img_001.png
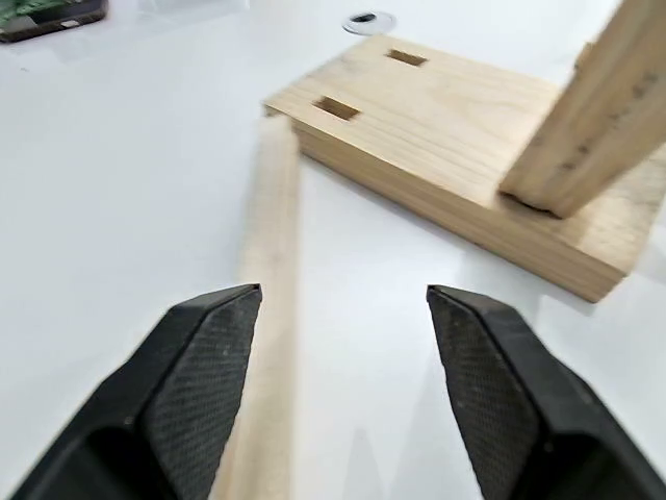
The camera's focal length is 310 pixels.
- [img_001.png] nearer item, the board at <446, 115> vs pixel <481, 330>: pixel <481, 330>
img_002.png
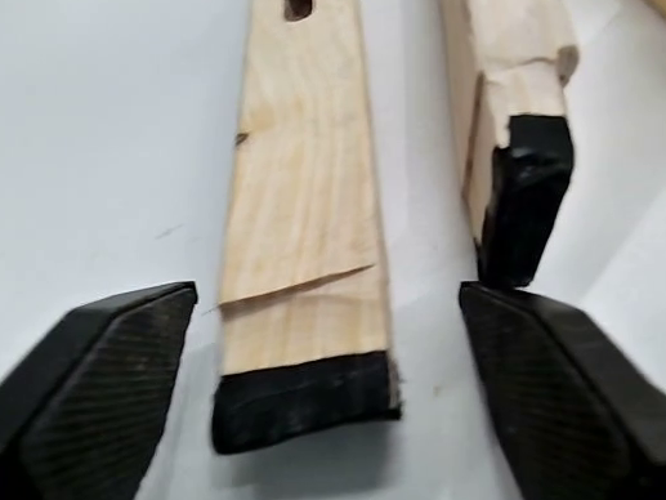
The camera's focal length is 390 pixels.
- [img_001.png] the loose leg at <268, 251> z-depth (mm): 166
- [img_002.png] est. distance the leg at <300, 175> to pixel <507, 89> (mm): 50
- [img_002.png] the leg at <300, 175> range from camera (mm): 101
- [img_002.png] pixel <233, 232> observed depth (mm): 96
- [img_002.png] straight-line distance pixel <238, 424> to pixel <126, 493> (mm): 22
